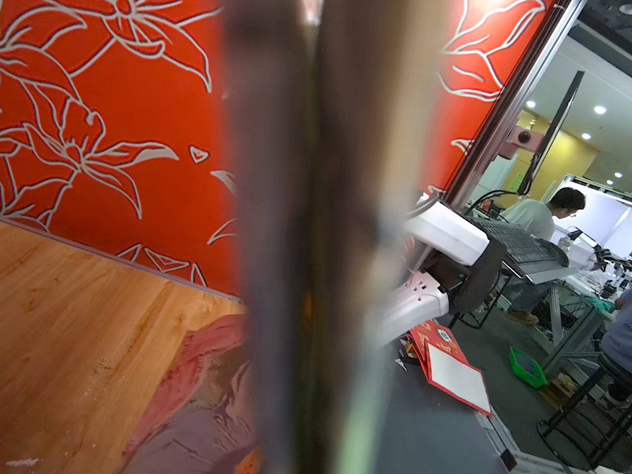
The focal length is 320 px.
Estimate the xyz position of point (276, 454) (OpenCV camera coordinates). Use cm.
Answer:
(-0.9, 4.3, 7.0)

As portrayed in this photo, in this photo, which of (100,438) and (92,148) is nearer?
(100,438)

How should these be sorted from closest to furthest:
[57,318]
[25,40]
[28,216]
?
1. [57,318]
2. [25,40]
3. [28,216]

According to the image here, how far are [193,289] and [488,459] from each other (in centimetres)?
67.2

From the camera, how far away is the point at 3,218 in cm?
68.3

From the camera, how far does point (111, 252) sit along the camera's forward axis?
0.73 meters

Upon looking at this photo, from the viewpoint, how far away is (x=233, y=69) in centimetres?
7.6

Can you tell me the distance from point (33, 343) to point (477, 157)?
2.913 ft

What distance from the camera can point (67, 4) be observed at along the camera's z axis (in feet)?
1.81

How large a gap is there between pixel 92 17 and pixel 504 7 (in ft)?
2.61

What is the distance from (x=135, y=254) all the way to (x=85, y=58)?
39.7 cm

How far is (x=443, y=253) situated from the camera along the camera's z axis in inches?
18.73

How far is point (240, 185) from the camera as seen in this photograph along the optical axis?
8.1 cm

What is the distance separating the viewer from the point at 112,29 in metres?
0.57

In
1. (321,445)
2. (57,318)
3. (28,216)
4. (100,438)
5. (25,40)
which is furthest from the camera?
(28,216)

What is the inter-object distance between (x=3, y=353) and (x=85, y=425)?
16.2 cm

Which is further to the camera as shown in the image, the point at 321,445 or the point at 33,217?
the point at 33,217

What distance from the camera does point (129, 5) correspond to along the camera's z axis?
563mm

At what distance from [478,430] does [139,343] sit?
65.1cm

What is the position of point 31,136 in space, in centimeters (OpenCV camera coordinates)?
(-59.6, -19.8, 63.0)

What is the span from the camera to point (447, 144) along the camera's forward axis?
2.321 ft

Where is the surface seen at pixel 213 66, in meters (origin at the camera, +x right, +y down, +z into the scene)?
(-0.206, -0.321, 0.612)

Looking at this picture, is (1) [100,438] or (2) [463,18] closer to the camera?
(1) [100,438]
